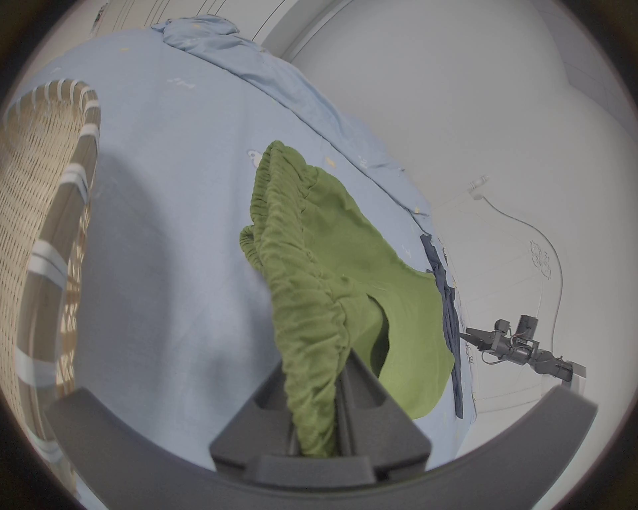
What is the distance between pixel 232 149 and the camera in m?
0.17

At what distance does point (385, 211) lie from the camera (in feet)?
1.50

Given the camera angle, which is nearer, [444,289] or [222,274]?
[222,274]

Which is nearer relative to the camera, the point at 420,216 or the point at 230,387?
the point at 230,387

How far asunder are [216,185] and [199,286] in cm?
9.8

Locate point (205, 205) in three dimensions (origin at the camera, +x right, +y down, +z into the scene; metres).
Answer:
(-0.099, -0.043, 0.130)

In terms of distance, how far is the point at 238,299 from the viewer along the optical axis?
4.77 inches

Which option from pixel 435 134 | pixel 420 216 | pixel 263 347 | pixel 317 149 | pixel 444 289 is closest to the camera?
pixel 263 347

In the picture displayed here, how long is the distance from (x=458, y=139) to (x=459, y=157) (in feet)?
0.54

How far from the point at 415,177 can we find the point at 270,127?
68.92 inches

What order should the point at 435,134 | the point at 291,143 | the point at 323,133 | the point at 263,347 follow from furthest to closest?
the point at 435,134 > the point at 323,133 > the point at 291,143 > the point at 263,347

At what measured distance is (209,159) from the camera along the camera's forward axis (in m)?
0.15

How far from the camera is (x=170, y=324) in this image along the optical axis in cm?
8.3

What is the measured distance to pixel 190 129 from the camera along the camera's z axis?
0.14 metres

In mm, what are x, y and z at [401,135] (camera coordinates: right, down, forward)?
(714, -1020, 1192)

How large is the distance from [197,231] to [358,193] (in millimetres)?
337

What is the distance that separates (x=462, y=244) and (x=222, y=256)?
128.5cm

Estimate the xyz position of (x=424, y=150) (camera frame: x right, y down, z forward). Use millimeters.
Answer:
(975, -962, 1266)

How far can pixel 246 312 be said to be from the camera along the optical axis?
12.1 cm

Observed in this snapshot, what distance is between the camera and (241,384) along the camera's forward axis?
9.5 centimetres

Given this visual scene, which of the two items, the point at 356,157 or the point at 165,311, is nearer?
the point at 165,311

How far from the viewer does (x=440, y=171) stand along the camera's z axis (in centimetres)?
129.1

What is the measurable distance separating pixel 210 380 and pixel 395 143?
176.0 centimetres
